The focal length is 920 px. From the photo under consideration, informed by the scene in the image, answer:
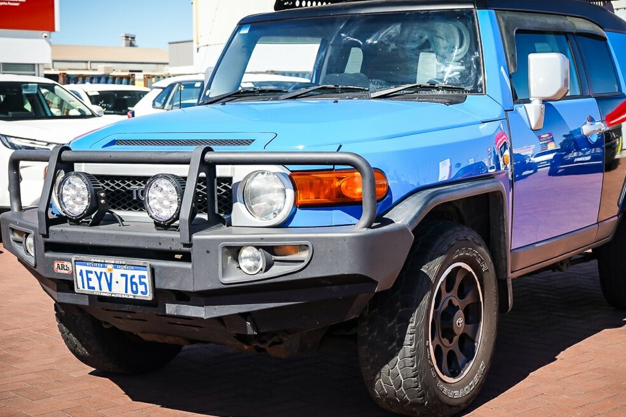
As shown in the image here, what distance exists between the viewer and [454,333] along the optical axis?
434 cm

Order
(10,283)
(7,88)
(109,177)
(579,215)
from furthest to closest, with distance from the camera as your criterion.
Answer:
(7,88) → (10,283) → (579,215) → (109,177)

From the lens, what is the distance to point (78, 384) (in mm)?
5131

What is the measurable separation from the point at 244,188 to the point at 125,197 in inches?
27.5

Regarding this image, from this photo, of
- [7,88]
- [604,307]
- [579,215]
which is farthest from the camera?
[7,88]

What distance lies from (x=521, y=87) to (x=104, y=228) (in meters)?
2.44

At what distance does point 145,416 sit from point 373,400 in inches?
44.5

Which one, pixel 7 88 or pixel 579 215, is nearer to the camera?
pixel 579 215

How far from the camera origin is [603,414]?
173 inches

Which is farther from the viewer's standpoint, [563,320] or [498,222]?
[563,320]

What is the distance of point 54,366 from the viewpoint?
18.0ft

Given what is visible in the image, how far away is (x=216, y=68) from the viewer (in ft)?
18.6

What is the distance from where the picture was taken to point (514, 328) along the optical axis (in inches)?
242

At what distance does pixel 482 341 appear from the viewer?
451cm

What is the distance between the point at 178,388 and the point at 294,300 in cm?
156

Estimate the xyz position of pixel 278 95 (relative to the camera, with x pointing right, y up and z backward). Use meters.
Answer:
(-0.19, 0.61, -4.99)

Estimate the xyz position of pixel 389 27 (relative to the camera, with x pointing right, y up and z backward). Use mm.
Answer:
(428, 1011, -5113)

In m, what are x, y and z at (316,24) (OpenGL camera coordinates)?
(0.02, 1.09, -5.42)

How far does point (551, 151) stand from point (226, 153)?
220 centimetres

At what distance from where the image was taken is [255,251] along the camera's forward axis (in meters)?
3.71

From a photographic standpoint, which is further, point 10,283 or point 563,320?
point 10,283

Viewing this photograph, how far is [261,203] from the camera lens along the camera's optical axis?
12.6 ft

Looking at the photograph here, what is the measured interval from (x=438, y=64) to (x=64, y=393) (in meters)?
2.67
